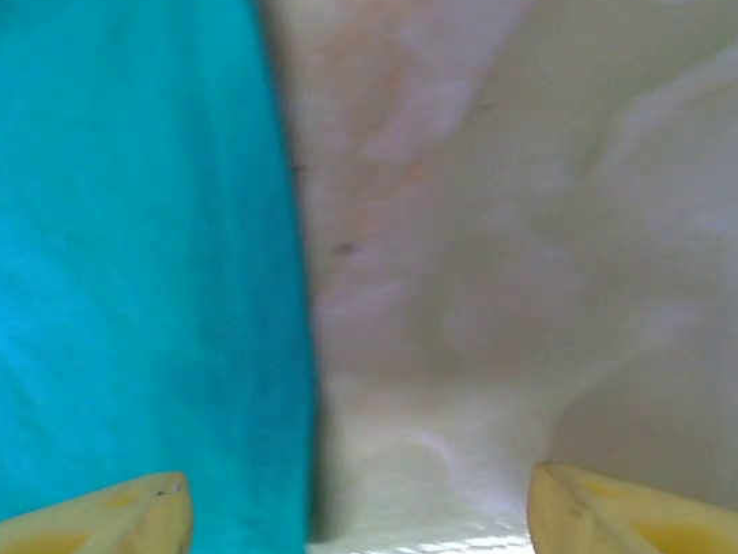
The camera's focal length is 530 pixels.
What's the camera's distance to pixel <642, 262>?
approx. 88 mm

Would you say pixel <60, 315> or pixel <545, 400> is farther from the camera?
pixel <60, 315>

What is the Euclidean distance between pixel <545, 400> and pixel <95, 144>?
approx. 117 mm

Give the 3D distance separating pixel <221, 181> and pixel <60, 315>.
approx. 63 mm

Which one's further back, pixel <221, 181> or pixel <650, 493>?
pixel <221, 181>

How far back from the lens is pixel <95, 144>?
approx. 127 mm

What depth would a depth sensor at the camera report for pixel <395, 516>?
approx. 110 mm

